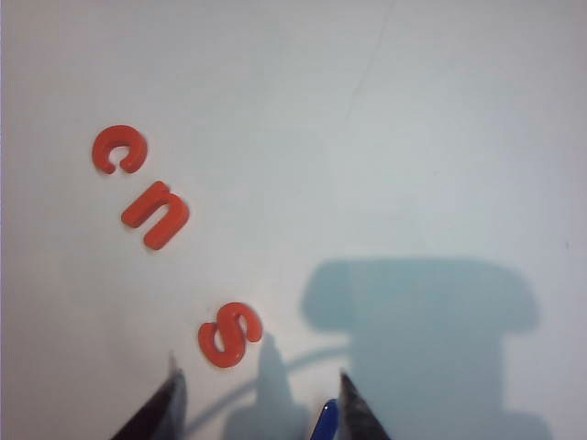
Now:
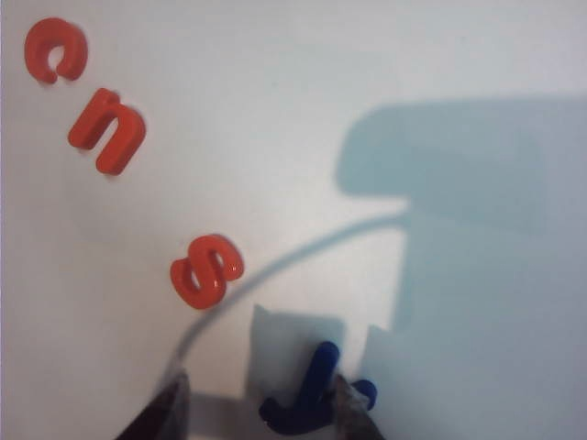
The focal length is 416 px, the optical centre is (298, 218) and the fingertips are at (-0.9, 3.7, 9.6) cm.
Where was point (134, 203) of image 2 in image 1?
[170, 274]
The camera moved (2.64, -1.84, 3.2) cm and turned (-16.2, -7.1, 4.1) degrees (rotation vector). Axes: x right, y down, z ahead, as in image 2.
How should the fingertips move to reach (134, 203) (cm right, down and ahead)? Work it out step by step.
In image 1: (170, 274)
Lens distortion: small
With the camera's turn undone = (170, 274) rotated by (16.2, 7.1, -4.1) degrees = (225, 163)
Shift in x = 225 - 134 = 91 px
Pixels from centre = 225 - 298 = -73 px
Depth = (focal length * move right - pixels from centre * move ahead) / shift = (416 * 2.64 - (-73) * 3.2) / 91 = (1098.24 - (-233.6)) / 91 = 1331.84 / 91 = 14.6 cm
Right of the camera = (x - centre x) * depth / focal length = (134 - 298) * 14.6 / 416 = -5.8 cm
Down from the camera = (y - centre y) * depth / focal length = (203 - 218) * 14.6 / 416 = -0.5 cm
From the fingertips = (right, down, depth) - fingertips = (-5.8, -0.5, 14.6) - (-0.9, 3.7, 9.6) = (-4.9, -4.2, 5.0) cm
Would the fingertips close on that exact spot? no
